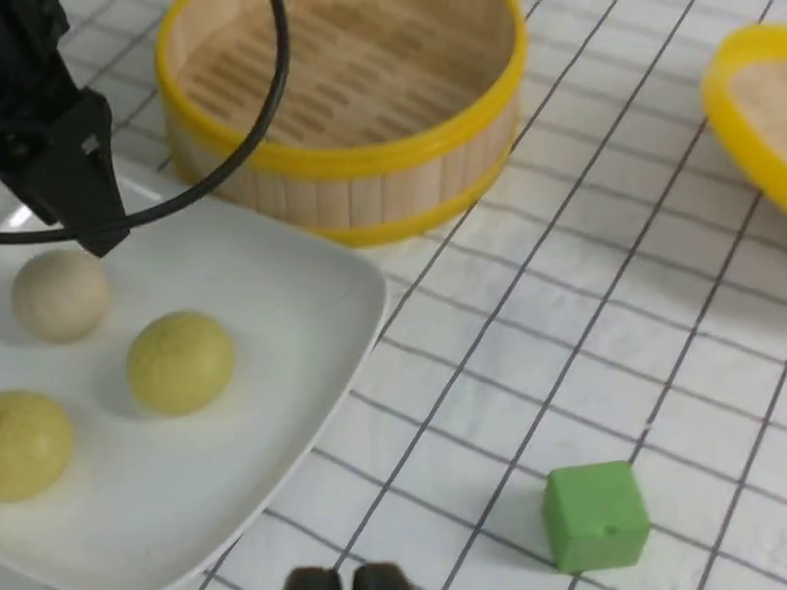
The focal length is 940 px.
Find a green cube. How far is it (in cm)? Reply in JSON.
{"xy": [595, 516], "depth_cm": 39.7}
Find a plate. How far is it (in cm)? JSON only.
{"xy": [160, 492], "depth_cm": 45.3}
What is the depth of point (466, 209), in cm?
56.3
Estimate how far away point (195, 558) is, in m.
0.42
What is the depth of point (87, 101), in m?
0.38
